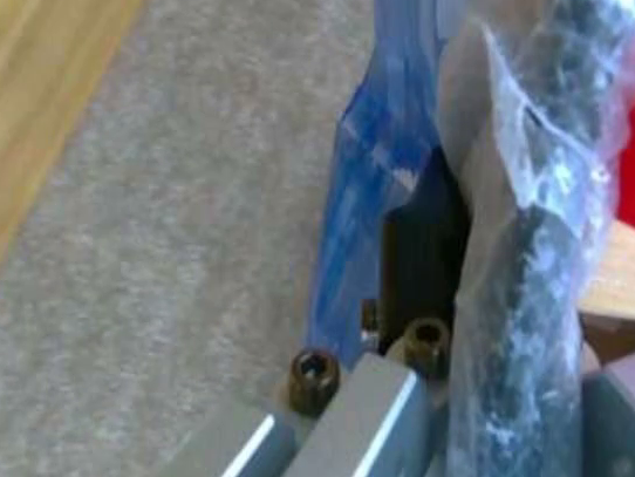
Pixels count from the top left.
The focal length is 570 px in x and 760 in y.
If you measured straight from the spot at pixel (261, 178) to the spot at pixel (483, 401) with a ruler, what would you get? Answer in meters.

0.350

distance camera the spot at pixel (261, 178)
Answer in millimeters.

427

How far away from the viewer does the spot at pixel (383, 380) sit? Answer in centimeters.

9.2

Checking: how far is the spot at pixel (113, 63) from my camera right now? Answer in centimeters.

44.2

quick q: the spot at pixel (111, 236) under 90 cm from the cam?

Yes

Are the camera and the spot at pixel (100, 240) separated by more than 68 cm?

No

